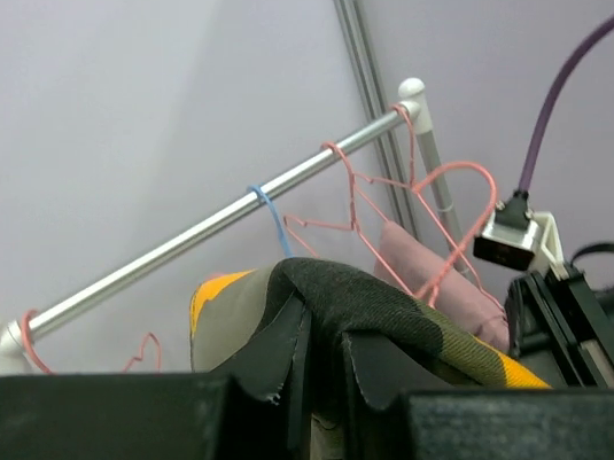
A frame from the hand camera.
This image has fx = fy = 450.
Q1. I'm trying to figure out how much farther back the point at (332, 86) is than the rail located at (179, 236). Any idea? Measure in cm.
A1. 34.8 cm

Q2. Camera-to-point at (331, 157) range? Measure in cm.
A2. 46.7 cm

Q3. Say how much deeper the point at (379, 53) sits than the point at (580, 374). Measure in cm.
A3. 51.6 cm

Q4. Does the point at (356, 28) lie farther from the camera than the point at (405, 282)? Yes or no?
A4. yes

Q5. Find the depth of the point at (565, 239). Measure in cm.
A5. 65.8 cm

